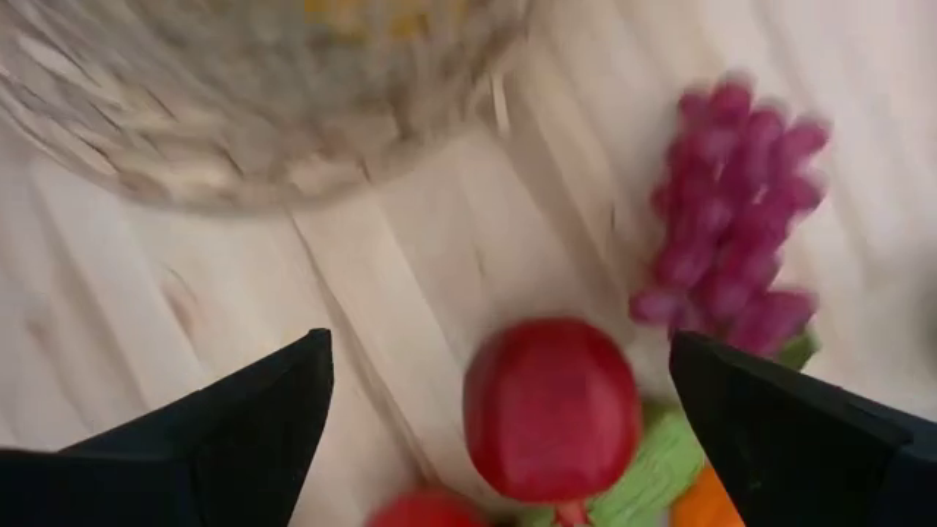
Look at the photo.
Query: What lateral offset do the fingertips have to make up to be aligned with the purple grapes?
Result: right: 4.0 inches
Query: What lateral offset do the fingertips have to make up to be aligned with the red apple?
Result: right: 1.0 inches
Query: Tool tip moves 5 inches along its heading. Still short of the red apple afterwards? Reply YES or NO.
Result: NO
Query: find the forward offset of the purple grapes from the fingertips along the approach axis
Result: approximately 3.5 inches
